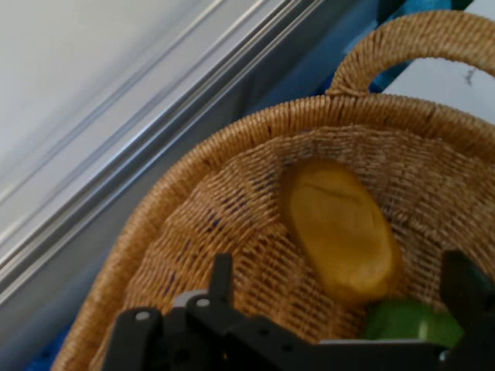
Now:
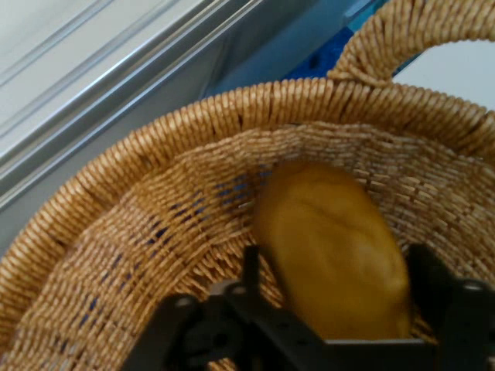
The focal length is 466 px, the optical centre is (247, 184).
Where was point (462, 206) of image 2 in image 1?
[437, 179]
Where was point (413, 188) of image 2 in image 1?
[400, 170]
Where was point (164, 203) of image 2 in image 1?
[218, 198]
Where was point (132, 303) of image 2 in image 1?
[200, 276]
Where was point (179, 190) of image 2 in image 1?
[228, 187]
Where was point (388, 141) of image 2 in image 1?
[375, 135]
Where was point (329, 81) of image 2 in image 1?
[327, 96]
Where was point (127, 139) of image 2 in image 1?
[194, 149]
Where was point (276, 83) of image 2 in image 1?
[291, 101]
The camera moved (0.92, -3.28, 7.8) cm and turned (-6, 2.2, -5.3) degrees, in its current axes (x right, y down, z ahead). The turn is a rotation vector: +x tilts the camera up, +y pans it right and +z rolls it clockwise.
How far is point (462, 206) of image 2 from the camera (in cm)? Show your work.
Match in image 1: (437, 179)
Lens distortion: small
Without the rotation = (437, 179) rotated by (6, -2.2, 5.3) degrees = (419, 147)
Parallax in y = 147 − 206 = -59 px
Pixels from centre = 147 − 184 = -37 px
Depth = (focal length × move down − pixels from centre × move ahead) / parallax = (466 × (-3.28) − (-37) × 7.8) / (-59) = (-1528.48 − (-288.6)) / (-59) = -1239.88 / (-59) = 21.0 cm
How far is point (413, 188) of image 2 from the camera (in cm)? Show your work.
Match in image 1: (400, 170)
Lens distortion: small
Without the rotation = (400, 170) rotated by (6, -2.2, 5.3) degrees = (384, 135)
Parallax in y = 135 − 188 = -53 px
Pixels from centre = 135 − 184 = -49 px
Depth = (focal length × move down − pixels from centre × move ahead) / parallax = (466 × (-3.28) − (-49) × 7.8) / (-53) = (-1528.48 − (-382.2)) / (-53) = -1146.28 / (-53) = 21.6 cm
